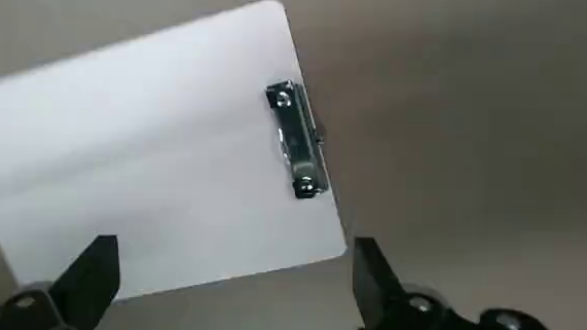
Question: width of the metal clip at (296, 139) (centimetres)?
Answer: About 2.9 cm

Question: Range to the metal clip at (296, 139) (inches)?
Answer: About 12.1 in

